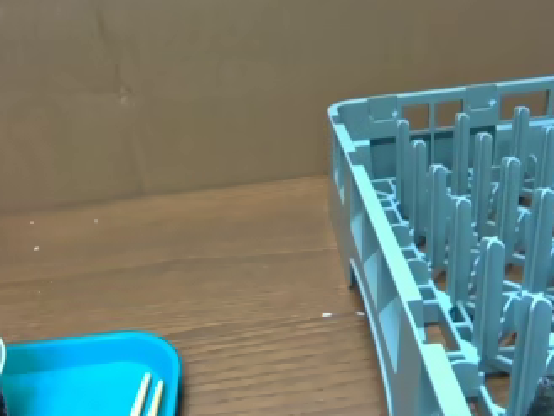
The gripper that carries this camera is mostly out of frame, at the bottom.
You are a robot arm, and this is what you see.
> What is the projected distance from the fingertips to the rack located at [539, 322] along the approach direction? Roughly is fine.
Approximately 120 millimeters.
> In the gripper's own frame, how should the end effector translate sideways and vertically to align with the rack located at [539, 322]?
Right by 117 millimeters, down by 72 millimeters.
